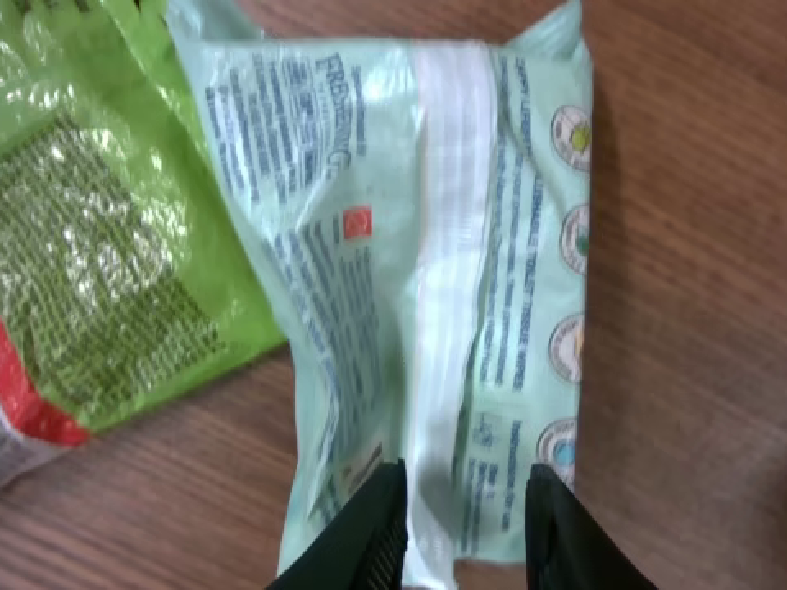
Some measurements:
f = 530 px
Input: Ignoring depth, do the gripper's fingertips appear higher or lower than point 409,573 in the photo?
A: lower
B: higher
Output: B
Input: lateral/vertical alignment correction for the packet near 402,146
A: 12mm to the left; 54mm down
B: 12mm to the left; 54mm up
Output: B
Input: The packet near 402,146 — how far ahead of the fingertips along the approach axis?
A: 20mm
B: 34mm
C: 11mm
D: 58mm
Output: B
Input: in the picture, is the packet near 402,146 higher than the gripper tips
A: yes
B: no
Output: A
